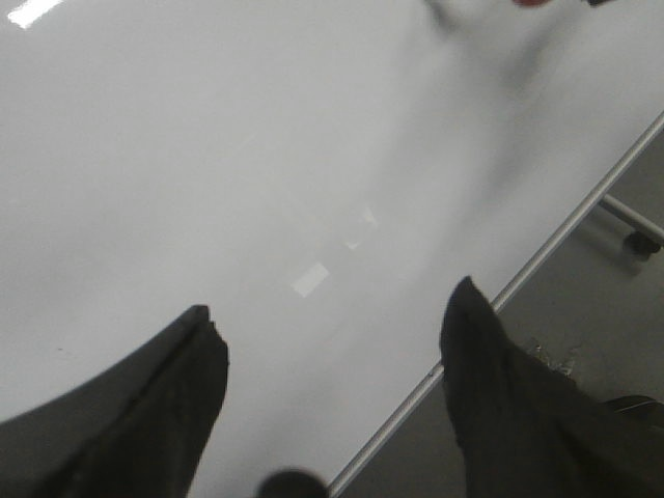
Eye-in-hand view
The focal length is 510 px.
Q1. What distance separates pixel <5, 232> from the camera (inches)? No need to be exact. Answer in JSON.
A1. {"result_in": 10}

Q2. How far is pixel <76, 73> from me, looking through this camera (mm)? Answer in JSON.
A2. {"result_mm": 259}

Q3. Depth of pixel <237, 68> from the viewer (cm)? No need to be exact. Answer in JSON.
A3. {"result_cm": 30}

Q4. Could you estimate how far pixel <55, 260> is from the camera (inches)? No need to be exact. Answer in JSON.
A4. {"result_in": 11}

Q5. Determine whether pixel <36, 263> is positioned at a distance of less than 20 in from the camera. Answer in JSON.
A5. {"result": true}

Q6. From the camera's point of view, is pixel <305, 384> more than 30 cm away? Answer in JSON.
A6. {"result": true}

